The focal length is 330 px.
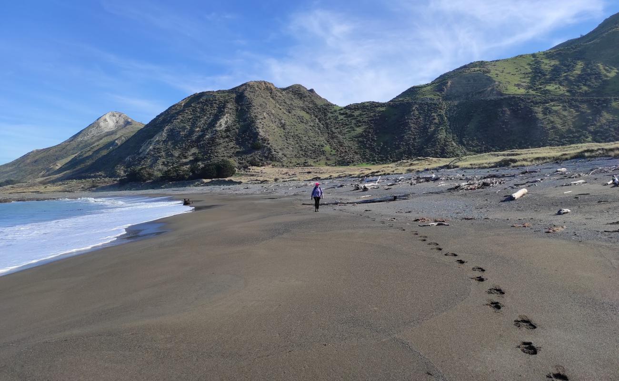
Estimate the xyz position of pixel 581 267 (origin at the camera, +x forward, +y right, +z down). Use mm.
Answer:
(4668, 3860, 1100)

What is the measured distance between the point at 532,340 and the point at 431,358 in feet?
3.36

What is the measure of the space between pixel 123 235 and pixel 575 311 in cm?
1262

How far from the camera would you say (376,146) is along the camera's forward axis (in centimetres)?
7181

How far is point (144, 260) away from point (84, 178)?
82.7 metres

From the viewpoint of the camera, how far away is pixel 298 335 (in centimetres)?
339

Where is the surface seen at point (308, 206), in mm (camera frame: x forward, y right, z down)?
(16469, -60, 800)

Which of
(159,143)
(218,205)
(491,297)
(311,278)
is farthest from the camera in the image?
(159,143)

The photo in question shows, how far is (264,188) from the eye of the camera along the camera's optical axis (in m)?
35.1

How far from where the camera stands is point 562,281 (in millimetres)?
4301

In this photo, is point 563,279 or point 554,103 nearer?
point 563,279

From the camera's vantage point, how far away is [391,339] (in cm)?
320

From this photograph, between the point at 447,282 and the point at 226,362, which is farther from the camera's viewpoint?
the point at 447,282

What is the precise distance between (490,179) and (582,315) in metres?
16.2

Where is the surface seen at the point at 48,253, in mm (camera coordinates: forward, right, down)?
(9273, -7374, 1781)

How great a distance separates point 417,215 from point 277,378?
9154 millimetres

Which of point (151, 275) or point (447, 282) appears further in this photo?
point (151, 275)

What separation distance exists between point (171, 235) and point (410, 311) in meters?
8.95

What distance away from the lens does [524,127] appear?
61969mm

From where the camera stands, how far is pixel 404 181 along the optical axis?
24.1m

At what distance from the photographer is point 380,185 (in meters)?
23.5

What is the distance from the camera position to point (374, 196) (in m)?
18.0

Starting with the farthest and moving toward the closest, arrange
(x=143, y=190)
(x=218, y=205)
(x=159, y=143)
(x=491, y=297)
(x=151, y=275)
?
(x=159, y=143)
(x=143, y=190)
(x=218, y=205)
(x=151, y=275)
(x=491, y=297)
